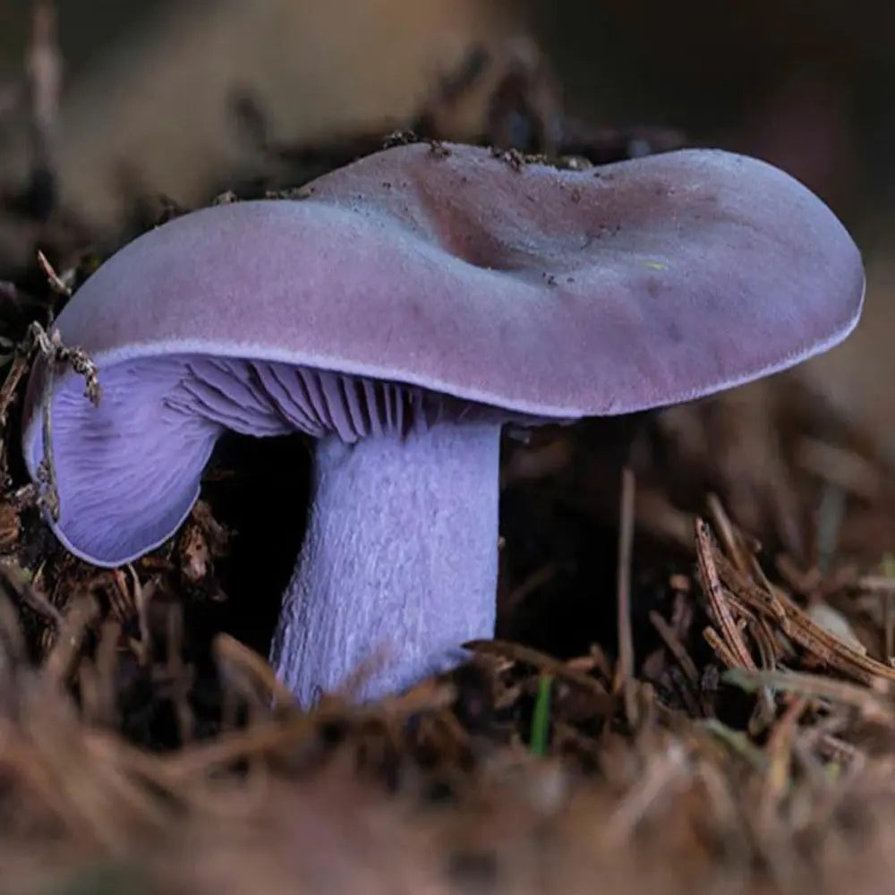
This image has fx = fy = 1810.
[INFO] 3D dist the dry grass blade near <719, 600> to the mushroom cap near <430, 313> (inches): 2
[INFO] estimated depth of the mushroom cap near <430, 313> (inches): 7
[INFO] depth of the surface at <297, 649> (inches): 8
